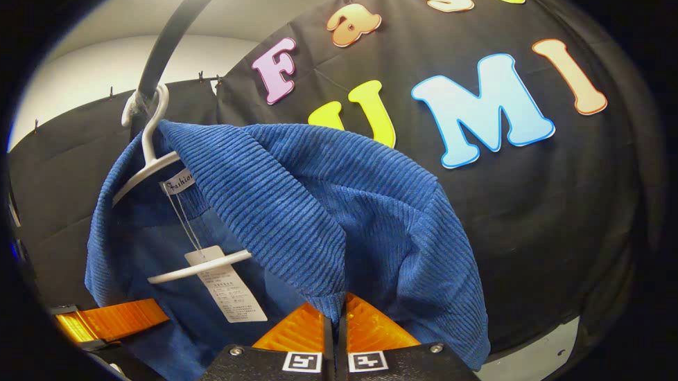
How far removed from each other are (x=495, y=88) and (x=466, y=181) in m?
0.315

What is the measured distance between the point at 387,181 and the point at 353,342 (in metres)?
0.101

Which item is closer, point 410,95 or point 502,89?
point 502,89

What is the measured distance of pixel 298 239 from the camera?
0.107m

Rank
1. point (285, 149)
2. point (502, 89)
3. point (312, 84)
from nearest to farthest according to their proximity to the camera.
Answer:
point (285, 149) < point (502, 89) < point (312, 84)

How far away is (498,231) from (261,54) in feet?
4.193

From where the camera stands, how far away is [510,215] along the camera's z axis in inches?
18.45

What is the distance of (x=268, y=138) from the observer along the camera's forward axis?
5.14 inches

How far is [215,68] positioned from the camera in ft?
5.807

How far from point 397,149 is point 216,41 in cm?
234.5

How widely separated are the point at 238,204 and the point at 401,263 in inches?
4.37

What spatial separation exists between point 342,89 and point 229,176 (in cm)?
73.5

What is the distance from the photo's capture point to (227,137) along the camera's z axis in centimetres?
11.7

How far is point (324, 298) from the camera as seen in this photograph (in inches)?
4.07

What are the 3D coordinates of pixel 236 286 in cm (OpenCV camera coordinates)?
(-8.3, 8.8, 15.2)

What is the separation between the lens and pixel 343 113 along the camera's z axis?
2.404 ft

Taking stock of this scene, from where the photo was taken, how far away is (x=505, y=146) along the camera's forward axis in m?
0.454

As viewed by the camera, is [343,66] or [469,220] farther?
[343,66]

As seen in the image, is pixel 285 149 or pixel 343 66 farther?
pixel 343 66

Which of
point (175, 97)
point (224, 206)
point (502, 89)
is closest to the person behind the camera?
point (224, 206)

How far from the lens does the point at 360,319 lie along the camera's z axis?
9.8cm

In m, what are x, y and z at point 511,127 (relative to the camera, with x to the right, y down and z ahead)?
(0.455, -0.188, 0.432)

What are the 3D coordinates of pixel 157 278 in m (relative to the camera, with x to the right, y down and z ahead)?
(-0.152, 0.084, 0.125)
